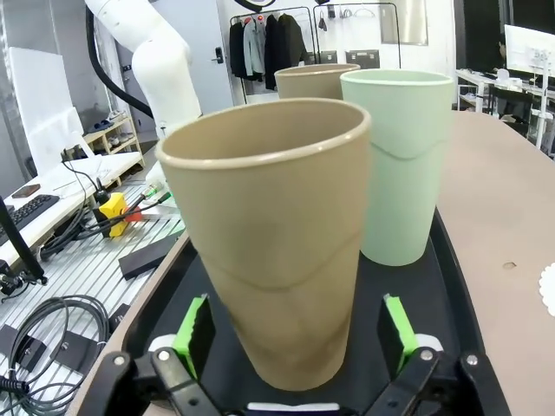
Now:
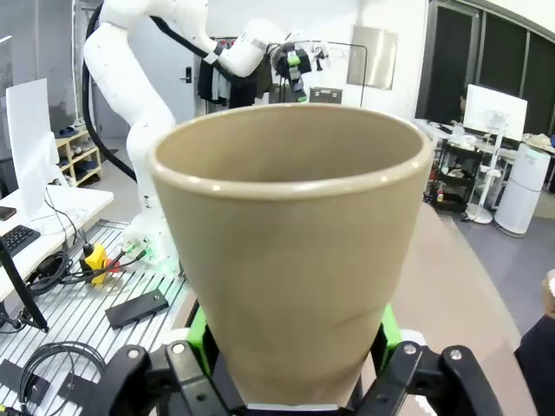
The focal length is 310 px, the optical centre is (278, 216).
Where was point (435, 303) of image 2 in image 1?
[531, 194]
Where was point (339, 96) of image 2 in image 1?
[376, 57]
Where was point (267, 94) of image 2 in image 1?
[302, 63]
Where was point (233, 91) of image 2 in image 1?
[267, 65]
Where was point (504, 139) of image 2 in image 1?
[550, 79]
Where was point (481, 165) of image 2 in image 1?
[532, 109]
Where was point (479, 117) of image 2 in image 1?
[520, 57]
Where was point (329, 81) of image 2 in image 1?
[364, 43]
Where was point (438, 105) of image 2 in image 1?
[477, 54]
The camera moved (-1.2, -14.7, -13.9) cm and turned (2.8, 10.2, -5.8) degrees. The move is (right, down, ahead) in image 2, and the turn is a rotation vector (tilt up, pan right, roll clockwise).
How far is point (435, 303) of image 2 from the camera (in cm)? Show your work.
In image 1: (531, 194)
Lens distortion: too large to triangulate
Depth by eye ≈ 52.5 cm
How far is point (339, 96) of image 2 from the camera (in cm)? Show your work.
In image 1: (376, 57)
Lens distortion: too large to triangulate
Depth by eye ≈ 389.4 cm
